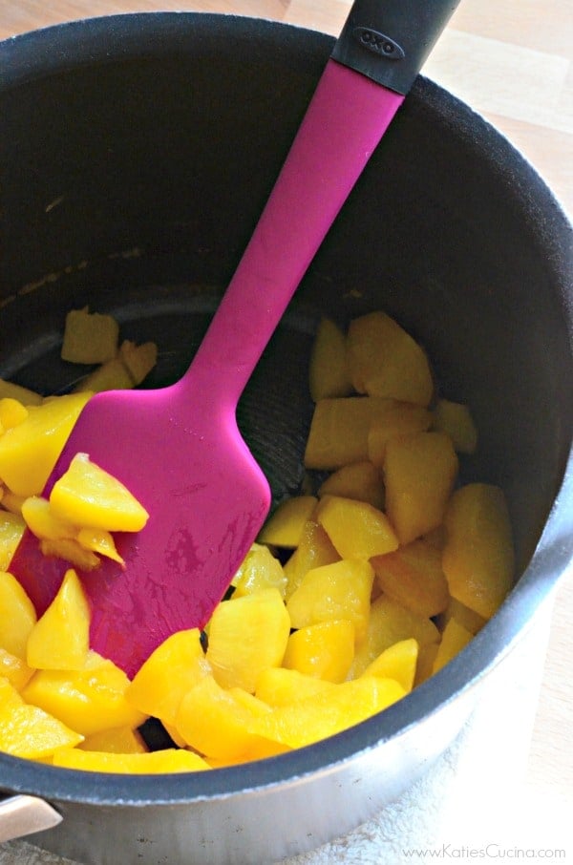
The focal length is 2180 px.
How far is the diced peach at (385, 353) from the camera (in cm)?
64.2
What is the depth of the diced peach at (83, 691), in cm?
57.8
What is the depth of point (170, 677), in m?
0.577
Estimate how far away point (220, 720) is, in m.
0.559
